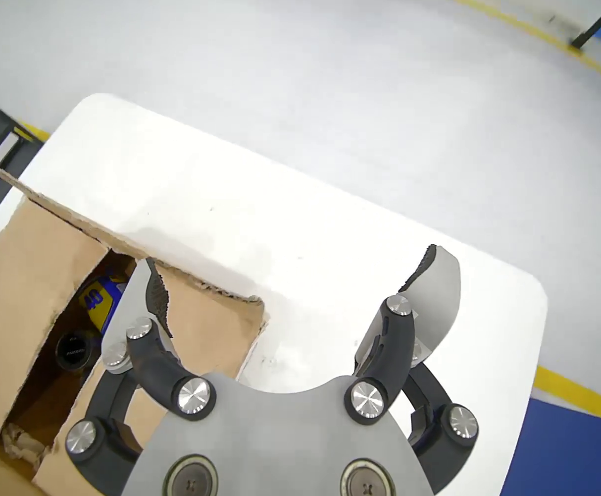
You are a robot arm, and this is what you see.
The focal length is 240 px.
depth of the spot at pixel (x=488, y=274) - 17 inches
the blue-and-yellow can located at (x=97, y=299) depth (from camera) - 12 inches
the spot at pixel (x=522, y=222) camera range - 49 inches
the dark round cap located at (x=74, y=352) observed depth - 11 inches
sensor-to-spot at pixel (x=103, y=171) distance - 16 inches
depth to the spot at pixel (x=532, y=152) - 54 inches
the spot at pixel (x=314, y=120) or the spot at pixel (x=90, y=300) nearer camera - the spot at pixel (x=90, y=300)
